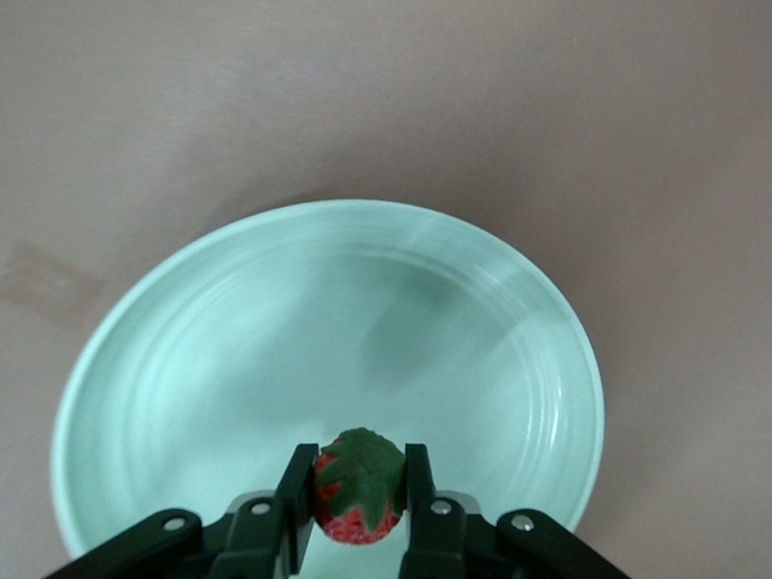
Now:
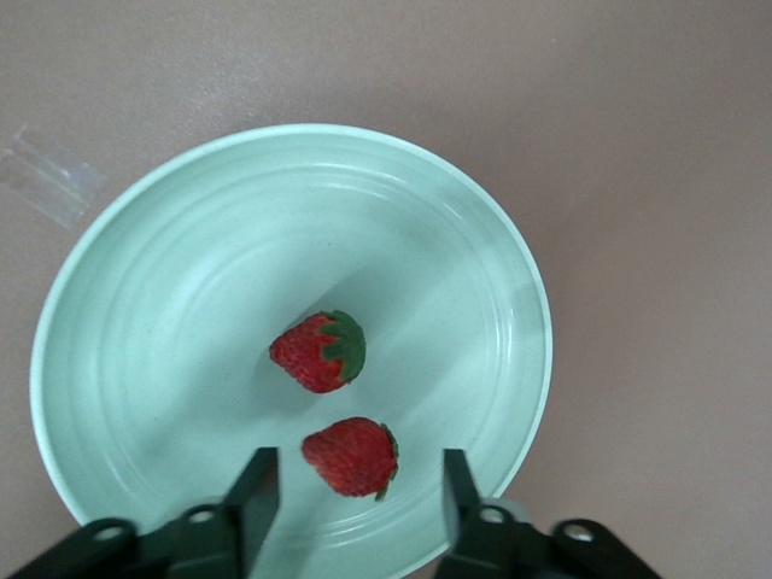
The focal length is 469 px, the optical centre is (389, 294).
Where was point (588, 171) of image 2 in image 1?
[633, 187]
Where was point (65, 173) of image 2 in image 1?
[61, 282]
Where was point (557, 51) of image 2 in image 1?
[584, 54]
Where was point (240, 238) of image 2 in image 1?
[247, 322]
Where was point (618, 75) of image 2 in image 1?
[663, 68]
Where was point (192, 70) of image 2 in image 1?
[171, 155]
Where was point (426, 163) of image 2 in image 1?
[436, 222]
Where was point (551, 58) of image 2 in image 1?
[577, 64]
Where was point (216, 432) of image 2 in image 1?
hidden
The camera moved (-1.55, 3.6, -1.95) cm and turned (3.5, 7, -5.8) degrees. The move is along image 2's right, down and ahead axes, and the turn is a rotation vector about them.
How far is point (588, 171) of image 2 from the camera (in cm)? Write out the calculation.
Same point in image 1: (633, 187)
Lens distortion: small
Without the rotation = (633, 187) rotated by (-3.5, -7, 5.8) degrees = (570, 242)
Shift in y = 242 − 171 = 71 px
Pixels from centre = 242 − 294 = -52 px
Depth = (focal length × move down − pixels from centre × move ahead) ÷ shift = (469 × 3.6 − (-52) × (-1.95)) ÷ 71 = (1688.4 − 101.4) ÷ 71 = 1587 ÷ 71 = 22.4 cm
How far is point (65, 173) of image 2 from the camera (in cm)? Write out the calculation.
Same point in image 1: (61, 282)
Lens distortion: small
Without the rotation = (61, 282) rotated by (-3.5, -7, 5.8) degrees = (-30, 271)
Shift in y = 271 − 173 = 98 px
Pixels from centre = 271 − 294 = -23 px
Depth = (focal length × move down − pixels from centre × move ahead) ÷ shift = (469 × 3.6 − (-23) × (-1.95)) ÷ 98 = (1688.4 − 44.85) ÷ 98 = 1643.55 ÷ 98 = 16.8 cm
